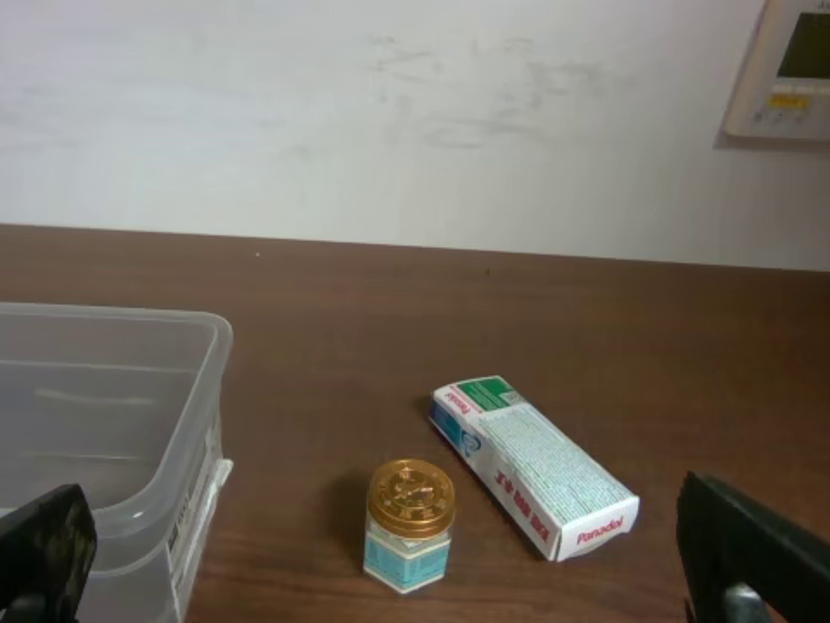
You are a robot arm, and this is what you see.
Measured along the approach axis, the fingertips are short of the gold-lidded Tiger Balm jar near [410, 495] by 12.2 cm.
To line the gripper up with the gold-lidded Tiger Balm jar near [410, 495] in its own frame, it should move 2.1 cm right and 10.8 cm down.
